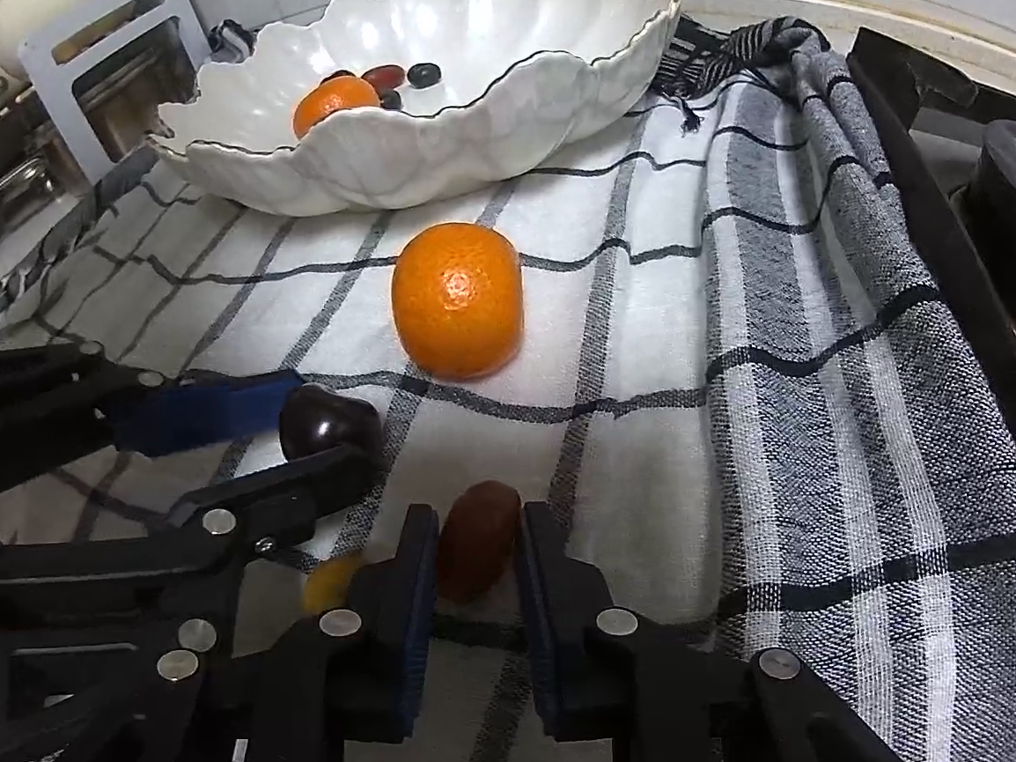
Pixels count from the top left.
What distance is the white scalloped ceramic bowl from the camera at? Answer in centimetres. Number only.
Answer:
14.4
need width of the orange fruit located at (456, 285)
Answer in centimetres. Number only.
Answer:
3.6
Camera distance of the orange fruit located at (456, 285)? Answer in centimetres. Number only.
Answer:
14.0
